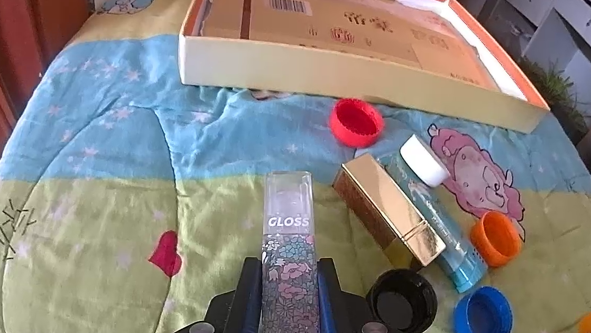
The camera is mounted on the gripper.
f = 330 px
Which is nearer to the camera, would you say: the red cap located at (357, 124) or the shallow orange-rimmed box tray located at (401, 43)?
The red cap is the nearer one.
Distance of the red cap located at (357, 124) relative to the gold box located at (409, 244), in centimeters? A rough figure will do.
About 8 cm, straight-line.
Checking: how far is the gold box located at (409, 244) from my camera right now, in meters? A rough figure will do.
That's 0.13 m.
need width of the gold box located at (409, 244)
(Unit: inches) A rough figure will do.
1 in wide.
